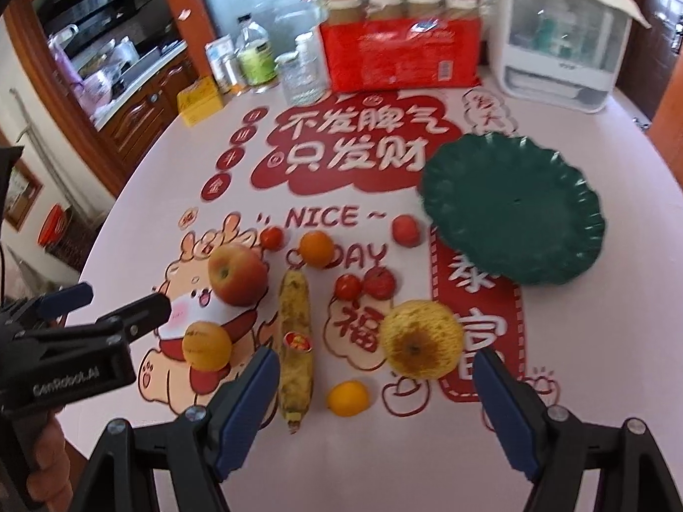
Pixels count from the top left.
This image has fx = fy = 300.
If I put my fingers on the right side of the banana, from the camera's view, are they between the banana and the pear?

Yes.

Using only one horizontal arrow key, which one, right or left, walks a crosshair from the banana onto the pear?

Right.

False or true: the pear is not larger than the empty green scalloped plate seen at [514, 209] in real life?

True.

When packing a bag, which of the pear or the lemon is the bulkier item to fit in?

The pear.

